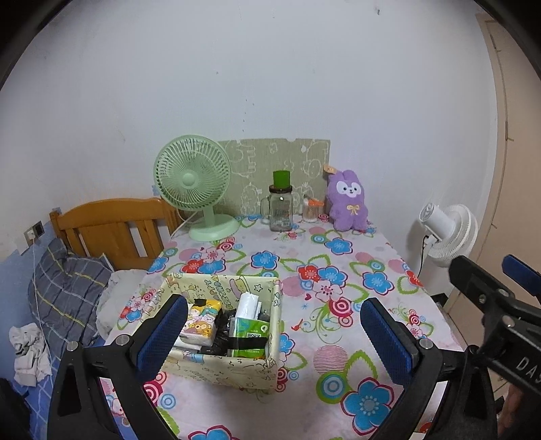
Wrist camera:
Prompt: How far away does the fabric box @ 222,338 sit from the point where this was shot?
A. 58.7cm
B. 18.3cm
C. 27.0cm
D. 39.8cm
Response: C

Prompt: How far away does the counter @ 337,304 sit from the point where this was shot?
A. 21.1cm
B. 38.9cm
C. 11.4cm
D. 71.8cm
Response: B

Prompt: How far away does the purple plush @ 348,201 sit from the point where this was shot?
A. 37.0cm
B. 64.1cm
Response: B

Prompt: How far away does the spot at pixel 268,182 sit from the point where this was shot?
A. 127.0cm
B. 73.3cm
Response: B

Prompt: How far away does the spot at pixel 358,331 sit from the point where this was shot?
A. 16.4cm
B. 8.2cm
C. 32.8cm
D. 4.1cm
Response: C

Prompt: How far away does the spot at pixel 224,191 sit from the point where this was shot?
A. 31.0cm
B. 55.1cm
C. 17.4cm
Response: B

